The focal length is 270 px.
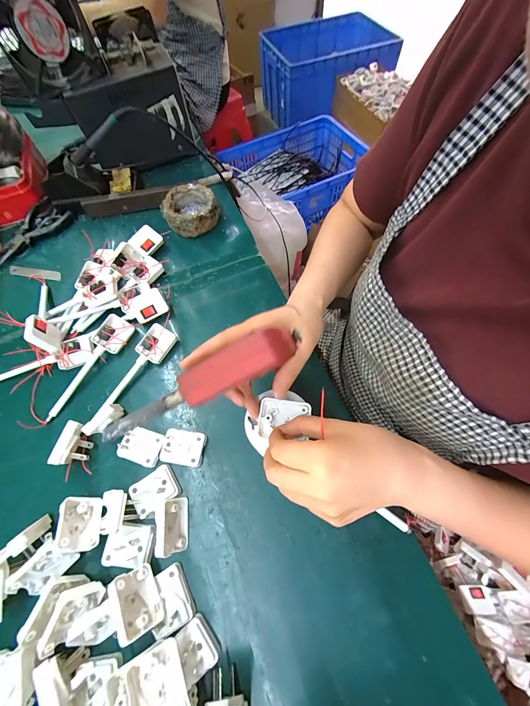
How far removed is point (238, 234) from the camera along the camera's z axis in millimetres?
465

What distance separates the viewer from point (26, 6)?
338 mm

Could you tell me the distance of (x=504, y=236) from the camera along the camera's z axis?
176 mm

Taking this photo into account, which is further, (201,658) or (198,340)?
(198,340)

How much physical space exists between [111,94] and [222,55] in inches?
33.84

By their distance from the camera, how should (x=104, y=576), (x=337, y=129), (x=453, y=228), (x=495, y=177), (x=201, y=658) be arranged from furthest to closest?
(x=337, y=129)
(x=104, y=576)
(x=201, y=658)
(x=453, y=228)
(x=495, y=177)

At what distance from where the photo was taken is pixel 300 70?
1442 mm

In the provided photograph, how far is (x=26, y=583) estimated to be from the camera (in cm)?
26.2

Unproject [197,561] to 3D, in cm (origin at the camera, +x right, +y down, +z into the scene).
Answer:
(-6.9, 21.4, 27.7)

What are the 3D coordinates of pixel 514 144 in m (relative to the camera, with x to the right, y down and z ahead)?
(0.151, -0.126, 0.164)

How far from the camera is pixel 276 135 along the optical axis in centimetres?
114.4

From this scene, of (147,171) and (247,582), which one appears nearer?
(247,582)

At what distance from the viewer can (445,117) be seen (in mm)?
198

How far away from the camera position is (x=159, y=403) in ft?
0.699

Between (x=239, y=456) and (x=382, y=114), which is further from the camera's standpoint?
(x=382, y=114)

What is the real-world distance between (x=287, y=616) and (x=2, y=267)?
630 mm

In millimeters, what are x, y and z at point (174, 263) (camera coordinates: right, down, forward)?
(-146, -144, 437)

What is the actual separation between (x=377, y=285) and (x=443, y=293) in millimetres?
51

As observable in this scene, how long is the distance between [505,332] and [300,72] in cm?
196.4

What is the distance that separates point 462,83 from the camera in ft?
0.603

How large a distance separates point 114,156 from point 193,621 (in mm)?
675

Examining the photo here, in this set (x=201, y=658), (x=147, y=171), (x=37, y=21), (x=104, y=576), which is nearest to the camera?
(x=201, y=658)

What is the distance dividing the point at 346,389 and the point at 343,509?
8.86 inches
